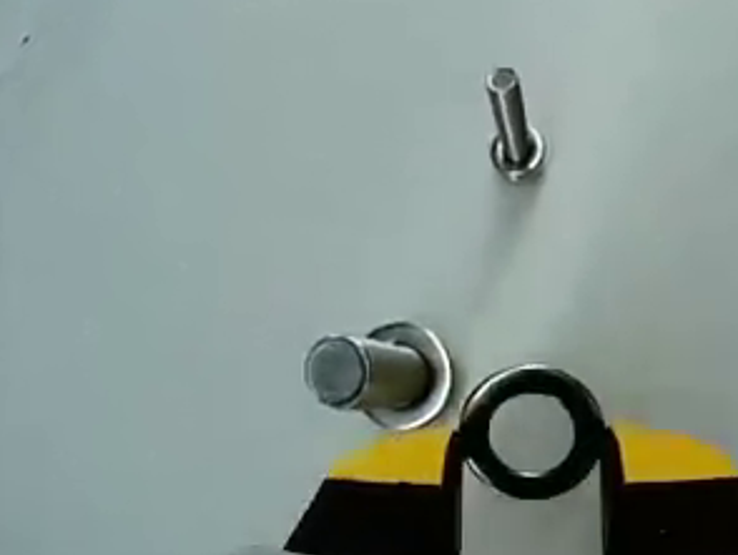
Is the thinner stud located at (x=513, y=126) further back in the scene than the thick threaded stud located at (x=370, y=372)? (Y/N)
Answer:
Y.
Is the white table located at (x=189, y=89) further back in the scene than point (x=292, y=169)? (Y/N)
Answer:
Y.
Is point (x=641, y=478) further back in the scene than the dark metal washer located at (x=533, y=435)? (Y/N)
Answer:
N.
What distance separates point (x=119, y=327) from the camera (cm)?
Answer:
It's roughly 25.0 cm from the lens.
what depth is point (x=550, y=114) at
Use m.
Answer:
Roughly 0.194 m.
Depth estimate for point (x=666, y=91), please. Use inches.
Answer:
7.0 in or so.
